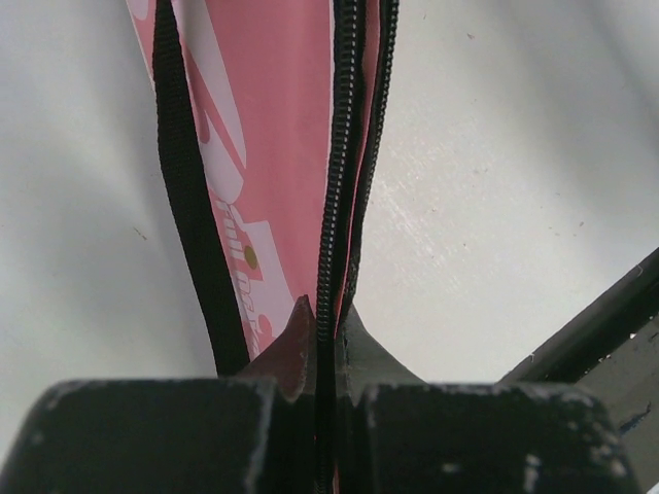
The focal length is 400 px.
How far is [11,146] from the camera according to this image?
0.739 ft

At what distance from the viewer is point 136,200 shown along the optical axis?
239 mm

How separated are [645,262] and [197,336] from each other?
329mm

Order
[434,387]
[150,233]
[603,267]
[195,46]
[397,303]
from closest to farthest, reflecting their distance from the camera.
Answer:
[434,387] → [195,46] → [150,233] → [397,303] → [603,267]

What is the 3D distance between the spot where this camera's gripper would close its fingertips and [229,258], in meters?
0.116

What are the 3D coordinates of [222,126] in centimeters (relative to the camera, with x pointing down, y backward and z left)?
(-6.6, -20.8, 5.8)

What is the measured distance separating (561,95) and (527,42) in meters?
0.043

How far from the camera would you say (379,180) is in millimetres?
261

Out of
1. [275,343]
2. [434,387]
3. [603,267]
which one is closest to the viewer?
[434,387]

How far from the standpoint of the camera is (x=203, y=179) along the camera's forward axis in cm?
24.2

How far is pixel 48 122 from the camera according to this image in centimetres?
22.7

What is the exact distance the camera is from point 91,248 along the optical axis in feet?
0.781

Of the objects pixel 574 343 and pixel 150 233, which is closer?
pixel 150 233

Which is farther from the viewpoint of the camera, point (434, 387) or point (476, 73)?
point (476, 73)

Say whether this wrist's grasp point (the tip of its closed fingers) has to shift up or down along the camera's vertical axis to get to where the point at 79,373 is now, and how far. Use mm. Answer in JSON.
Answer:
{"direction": "down", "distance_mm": 56}

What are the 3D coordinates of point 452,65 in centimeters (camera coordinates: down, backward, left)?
(-12.1, -25.9, -7.6)

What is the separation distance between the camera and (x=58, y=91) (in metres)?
0.226

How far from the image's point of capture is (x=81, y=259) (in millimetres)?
238

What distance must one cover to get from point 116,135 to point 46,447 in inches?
9.55

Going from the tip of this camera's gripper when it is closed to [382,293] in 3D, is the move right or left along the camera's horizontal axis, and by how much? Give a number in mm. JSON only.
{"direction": "right", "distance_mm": 33}

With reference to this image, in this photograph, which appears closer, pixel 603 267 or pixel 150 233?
pixel 150 233

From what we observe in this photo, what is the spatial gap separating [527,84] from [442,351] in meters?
0.191

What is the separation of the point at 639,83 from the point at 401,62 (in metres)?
0.176

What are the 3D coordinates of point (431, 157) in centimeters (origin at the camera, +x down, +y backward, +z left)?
(-6.2, -26.4, -6.3)

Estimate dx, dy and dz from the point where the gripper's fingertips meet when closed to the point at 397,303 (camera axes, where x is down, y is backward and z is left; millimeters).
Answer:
(16, -123, -44)

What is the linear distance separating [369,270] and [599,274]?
0.176 m

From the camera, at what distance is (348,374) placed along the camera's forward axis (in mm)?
79
